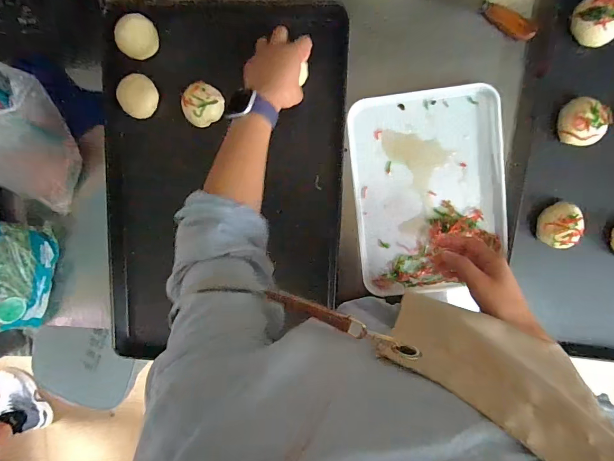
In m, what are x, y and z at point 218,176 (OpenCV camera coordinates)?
(-0.105, -0.064, 0.423)

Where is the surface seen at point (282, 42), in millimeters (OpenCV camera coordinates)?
(-35, -277, 528)

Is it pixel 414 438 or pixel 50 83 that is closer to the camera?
pixel 414 438

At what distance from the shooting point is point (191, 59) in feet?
1.93

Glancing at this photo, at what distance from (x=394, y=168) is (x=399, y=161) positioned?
0.55 inches

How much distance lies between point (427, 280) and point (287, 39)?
0.44m

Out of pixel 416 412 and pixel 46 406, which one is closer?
pixel 416 412

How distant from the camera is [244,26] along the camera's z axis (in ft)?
1.84

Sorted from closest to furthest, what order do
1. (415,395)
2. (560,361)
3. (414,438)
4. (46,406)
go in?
(414,438)
(415,395)
(560,361)
(46,406)

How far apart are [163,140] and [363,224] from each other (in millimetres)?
379

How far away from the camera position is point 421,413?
0.22 metres

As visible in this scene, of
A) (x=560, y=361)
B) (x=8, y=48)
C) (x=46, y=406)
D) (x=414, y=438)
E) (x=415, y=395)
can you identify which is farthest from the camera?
(x=46, y=406)

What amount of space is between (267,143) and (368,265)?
0.27 m

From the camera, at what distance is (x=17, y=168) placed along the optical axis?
0.50m

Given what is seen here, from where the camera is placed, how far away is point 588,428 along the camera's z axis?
0.772 feet

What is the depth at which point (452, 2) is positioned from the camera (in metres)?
0.57

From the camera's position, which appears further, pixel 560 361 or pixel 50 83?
pixel 50 83

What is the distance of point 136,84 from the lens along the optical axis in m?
0.58

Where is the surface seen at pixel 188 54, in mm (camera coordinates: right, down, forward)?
(-193, -288, 586)

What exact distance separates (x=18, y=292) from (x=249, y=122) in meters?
0.48

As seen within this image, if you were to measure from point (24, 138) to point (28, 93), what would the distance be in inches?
2.37

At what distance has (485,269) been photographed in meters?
0.44

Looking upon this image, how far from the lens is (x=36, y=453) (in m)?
1.53
